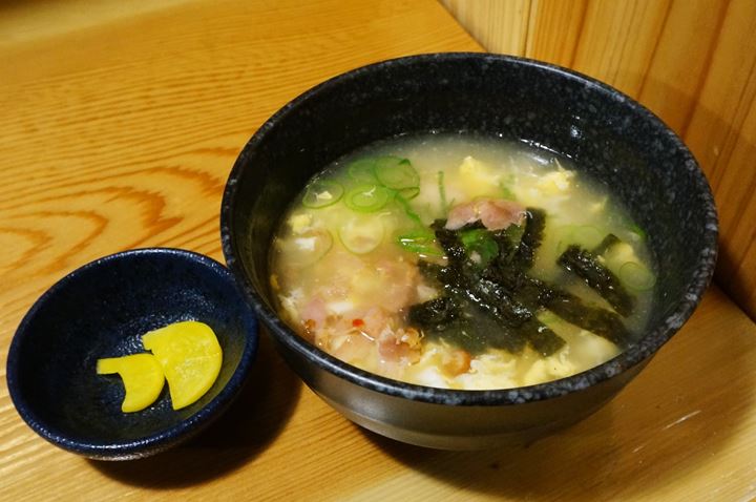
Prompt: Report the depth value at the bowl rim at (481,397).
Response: 29.8 cm

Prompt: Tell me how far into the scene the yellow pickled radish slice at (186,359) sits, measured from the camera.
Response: 38.3 cm

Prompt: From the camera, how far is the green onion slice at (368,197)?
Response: 41.0 cm

